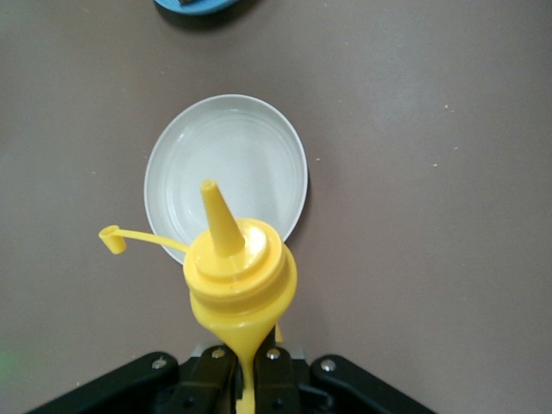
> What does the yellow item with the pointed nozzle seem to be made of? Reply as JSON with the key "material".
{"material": "plastic"}
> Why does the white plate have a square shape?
The white plate is actually round, not square.
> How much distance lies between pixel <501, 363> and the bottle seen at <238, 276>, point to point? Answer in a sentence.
Measured point to point, pixel <501, 363> and the bottle seen at <238, 276> are 28.5 centimeters apart.
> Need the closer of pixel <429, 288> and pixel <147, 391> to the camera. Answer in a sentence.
Weighing pixel <429, 288> against pixel <147, 391> for camera distance, the nearer is pixel <147, 391>.
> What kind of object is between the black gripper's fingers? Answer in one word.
Bottle
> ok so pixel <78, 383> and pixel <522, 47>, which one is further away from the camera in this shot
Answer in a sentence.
Ranking pixel <78, 383> and pixel <522, 47> by depth, the farther comes out as pixel <78, 383>.
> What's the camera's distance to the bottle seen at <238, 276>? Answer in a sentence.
The estimated depth of the bottle seen at <238, 276> from the camera is 11.7 centimeters.
